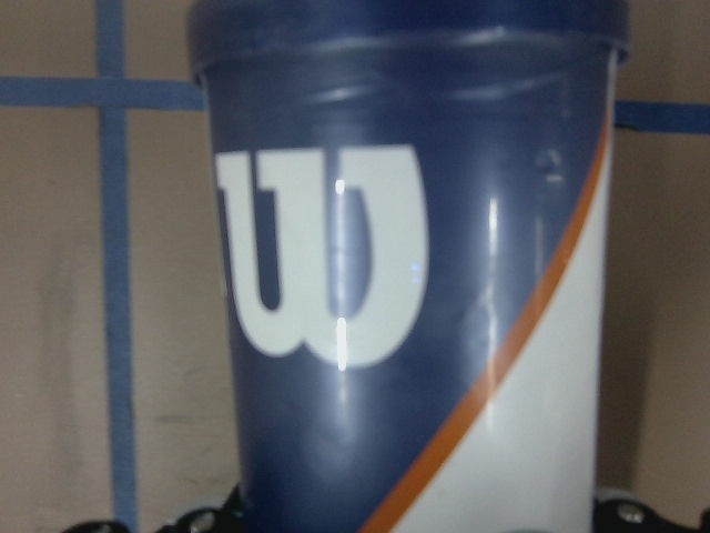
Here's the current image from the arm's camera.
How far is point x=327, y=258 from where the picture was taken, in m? 0.09 m
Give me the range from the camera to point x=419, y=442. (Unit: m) 0.09 m
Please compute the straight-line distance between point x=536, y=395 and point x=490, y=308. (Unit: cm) 2 cm
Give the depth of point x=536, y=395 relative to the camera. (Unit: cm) 9 cm
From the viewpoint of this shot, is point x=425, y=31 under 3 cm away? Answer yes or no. no
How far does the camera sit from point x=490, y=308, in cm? 8 cm
